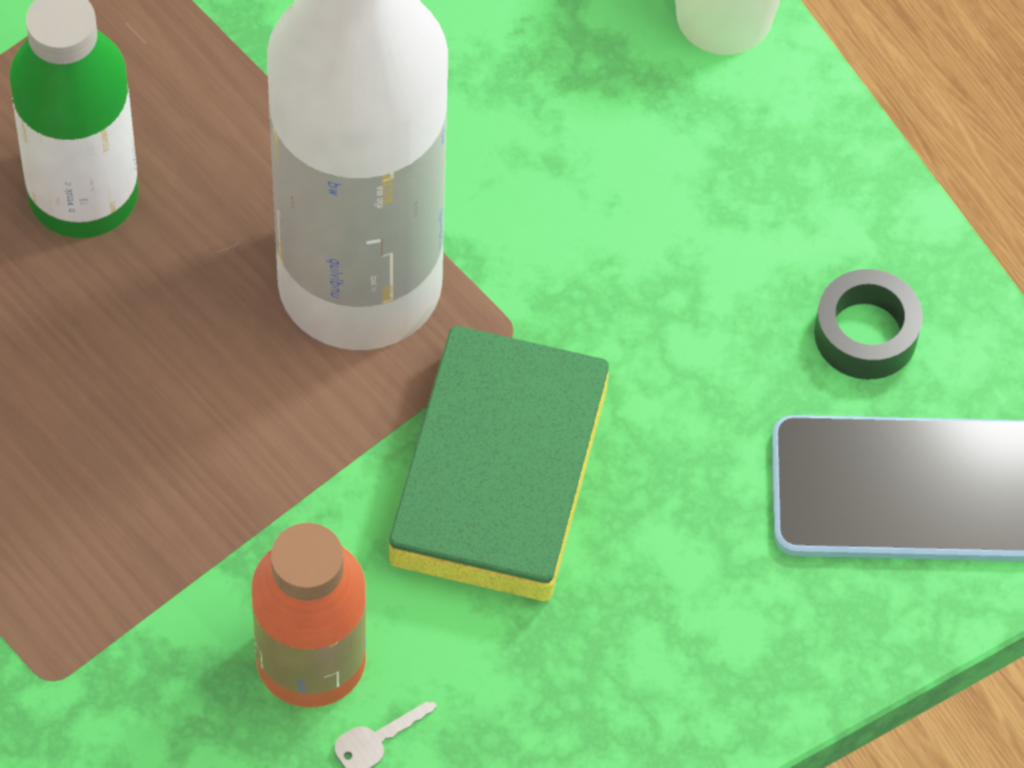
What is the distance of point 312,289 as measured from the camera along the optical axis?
175.8 cm

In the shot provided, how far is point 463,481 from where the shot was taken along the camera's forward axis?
1736 mm

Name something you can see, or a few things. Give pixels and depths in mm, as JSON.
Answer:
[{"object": "sponge", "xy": [499, 463], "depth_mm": 1741}]

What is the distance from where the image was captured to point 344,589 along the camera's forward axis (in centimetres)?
164.5

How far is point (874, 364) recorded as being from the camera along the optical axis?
1783 millimetres

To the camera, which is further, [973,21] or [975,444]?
[973,21]

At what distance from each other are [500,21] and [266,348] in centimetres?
21.1

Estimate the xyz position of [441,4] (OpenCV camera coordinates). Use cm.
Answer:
(-3.4, -18.3, 188.8)

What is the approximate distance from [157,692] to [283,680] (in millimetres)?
60

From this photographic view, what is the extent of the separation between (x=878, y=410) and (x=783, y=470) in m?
0.06

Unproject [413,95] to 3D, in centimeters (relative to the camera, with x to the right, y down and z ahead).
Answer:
(-4.1, -12.0, 163.1)

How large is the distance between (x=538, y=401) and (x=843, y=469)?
0.462 ft

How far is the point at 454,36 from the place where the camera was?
1879 millimetres

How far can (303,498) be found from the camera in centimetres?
175.8

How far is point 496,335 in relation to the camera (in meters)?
1.77

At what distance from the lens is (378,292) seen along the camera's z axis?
1.75m

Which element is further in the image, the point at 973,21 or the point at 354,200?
the point at 973,21

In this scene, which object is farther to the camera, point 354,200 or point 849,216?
point 849,216
